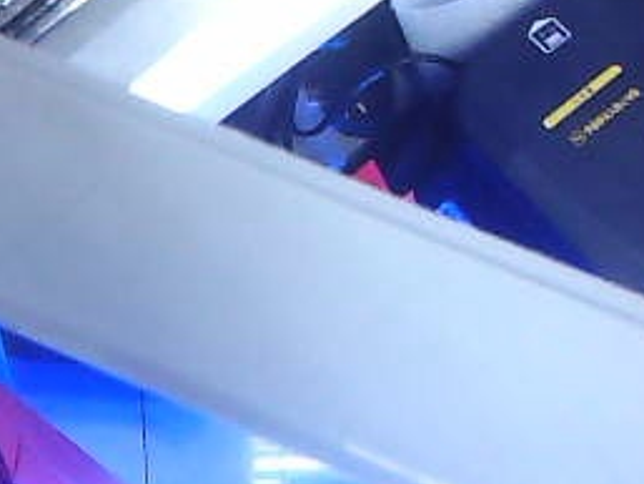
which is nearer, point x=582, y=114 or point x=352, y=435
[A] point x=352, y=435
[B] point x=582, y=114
[A]
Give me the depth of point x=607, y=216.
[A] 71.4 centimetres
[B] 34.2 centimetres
[A]
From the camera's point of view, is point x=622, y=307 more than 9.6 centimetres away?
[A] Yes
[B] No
[A]
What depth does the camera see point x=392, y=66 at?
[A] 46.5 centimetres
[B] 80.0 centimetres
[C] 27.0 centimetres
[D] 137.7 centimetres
[B]
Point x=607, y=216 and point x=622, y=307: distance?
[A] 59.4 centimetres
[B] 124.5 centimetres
[A]
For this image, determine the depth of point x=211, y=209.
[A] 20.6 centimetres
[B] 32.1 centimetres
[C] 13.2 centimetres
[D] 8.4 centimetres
[C]
